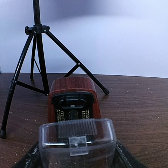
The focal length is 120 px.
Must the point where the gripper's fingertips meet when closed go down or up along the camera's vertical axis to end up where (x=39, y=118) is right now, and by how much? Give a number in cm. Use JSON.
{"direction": "down", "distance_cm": 5.0}

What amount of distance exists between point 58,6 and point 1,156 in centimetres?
64.3

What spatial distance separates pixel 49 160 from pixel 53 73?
0.606 metres

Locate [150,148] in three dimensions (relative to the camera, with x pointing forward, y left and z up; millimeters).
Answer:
(224, -161, -153)

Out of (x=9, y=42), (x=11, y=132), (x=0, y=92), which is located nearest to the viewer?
(x=11, y=132)

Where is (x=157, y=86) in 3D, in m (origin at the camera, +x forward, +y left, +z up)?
(0.486, -0.346, -0.013)

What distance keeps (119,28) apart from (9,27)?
627 millimetres

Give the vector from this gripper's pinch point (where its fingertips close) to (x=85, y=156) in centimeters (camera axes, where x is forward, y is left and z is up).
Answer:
(-3.0, -0.7, 1.1)

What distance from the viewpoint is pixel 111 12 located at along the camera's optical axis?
1.584ft

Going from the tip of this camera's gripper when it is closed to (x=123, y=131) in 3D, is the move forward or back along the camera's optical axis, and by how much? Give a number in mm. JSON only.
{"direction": "forward", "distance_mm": 190}

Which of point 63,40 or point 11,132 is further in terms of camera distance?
point 63,40

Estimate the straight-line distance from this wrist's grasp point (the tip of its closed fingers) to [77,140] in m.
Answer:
0.035

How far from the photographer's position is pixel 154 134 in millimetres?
262

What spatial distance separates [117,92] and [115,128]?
0.189 meters

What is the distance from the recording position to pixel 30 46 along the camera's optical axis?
1.990 ft

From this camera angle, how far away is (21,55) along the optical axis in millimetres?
278

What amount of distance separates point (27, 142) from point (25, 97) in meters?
0.224

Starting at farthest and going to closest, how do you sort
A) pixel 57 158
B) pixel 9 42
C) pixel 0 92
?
pixel 9 42, pixel 0 92, pixel 57 158

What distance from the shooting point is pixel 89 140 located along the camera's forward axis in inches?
2.54

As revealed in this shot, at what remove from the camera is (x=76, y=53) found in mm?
593

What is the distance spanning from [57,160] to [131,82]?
20.99 inches

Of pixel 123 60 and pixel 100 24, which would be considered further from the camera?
pixel 123 60

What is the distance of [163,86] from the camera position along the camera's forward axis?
0.488m

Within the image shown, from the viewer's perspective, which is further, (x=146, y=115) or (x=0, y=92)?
(x=0, y=92)

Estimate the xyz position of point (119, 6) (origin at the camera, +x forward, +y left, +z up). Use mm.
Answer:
(463, -172, 365)

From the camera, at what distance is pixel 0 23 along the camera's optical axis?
1.821 feet

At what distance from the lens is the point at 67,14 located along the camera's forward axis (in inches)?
20.14
